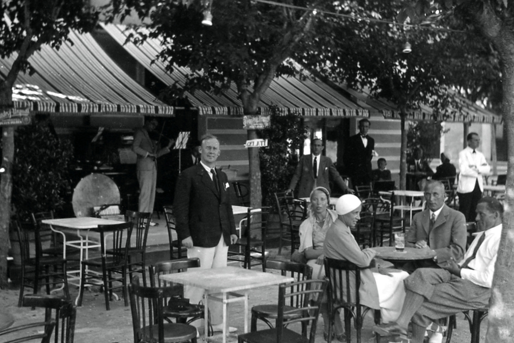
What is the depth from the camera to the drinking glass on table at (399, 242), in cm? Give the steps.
Edges: (399, 231), (400, 251)
Real size parallel to the image plane ≈ 19.1 cm
Apparent size = √((400 - 399)² + (251 - 231)²) = 20 px
Focal length ≈ 750 px
Depth = focal length × real size / apparent size = 750 × 19.1 / 20 = 716.3 cm
